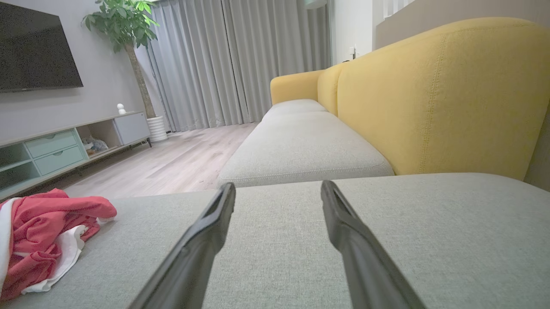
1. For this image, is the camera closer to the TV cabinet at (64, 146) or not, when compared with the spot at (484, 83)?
no
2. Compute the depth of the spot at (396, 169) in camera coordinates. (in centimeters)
63.8 cm
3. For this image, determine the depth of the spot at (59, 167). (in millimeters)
1758 mm
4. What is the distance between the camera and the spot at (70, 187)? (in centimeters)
181.8 cm
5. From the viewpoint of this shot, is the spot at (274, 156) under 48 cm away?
no
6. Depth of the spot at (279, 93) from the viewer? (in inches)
108.1 in
